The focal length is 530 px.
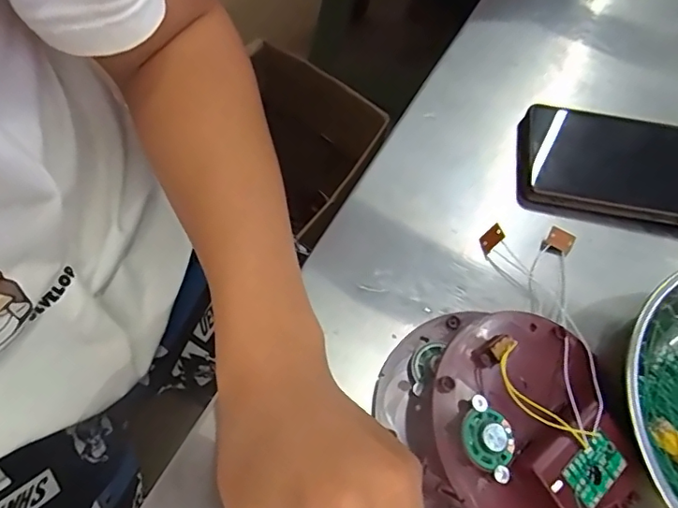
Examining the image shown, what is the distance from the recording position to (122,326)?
38.8 cm

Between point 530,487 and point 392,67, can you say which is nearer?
point 530,487

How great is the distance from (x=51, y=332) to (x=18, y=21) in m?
0.192

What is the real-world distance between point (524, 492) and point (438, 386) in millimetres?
62

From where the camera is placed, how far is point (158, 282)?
41.1 centimetres

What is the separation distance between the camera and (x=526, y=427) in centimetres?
27.2

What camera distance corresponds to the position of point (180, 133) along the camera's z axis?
315 mm

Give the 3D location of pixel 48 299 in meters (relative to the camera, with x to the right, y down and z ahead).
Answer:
(-0.193, 0.030, 0.341)

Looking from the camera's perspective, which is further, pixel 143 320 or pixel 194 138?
pixel 143 320

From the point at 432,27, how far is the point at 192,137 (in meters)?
1.175

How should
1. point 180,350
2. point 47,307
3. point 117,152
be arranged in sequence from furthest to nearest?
point 180,350
point 117,152
point 47,307

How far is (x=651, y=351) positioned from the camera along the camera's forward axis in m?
0.314

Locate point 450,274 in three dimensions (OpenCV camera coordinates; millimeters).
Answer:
(76, 14, 366)

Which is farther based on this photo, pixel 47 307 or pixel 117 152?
pixel 117 152

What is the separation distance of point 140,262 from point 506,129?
28.9 centimetres

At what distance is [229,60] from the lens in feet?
1.035

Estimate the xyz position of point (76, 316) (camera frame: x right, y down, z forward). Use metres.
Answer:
(-0.182, 0.043, 0.356)

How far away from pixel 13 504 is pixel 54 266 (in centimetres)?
18.2

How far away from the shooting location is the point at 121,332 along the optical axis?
1.244 feet

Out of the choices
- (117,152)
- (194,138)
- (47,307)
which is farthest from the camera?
(117,152)

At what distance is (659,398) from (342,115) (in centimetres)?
72.9

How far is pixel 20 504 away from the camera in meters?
0.358

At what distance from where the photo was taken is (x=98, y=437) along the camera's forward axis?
0.432m
